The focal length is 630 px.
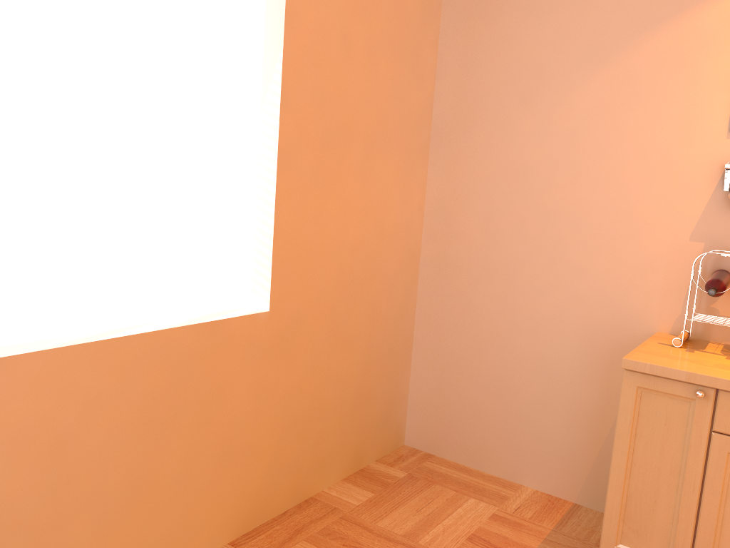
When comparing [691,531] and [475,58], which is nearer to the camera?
[691,531]

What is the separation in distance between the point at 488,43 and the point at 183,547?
2.57 metres

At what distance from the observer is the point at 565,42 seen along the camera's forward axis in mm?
2853

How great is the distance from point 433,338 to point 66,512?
6.48 feet

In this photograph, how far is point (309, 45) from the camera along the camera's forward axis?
7.99 ft

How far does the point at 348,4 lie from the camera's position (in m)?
2.60

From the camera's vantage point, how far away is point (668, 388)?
2.16 metres

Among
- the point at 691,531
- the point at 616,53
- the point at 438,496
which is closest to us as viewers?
the point at 691,531

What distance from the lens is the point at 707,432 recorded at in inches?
82.5

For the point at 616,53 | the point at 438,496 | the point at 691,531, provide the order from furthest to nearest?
the point at 438,496
the point at 616,53
the point at 691,531

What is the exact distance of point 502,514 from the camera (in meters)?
2.82

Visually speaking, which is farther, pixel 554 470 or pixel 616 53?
pixel 554 470

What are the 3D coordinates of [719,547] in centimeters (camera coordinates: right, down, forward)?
(118, 91, 211)

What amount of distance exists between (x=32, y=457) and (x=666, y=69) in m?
2.71

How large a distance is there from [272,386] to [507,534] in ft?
3.85

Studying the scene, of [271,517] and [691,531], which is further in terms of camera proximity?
[271,517]

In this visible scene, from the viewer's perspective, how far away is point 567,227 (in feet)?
9.54

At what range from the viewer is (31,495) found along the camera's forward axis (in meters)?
1.77

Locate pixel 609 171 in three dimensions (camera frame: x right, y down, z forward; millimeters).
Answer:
(1076, -451, 2786)

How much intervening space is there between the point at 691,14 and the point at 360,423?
2.30m

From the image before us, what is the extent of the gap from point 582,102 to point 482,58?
0.55m

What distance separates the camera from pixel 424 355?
340 cm

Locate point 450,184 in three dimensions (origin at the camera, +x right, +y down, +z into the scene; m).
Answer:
(0.44, -0.46, 3.24)
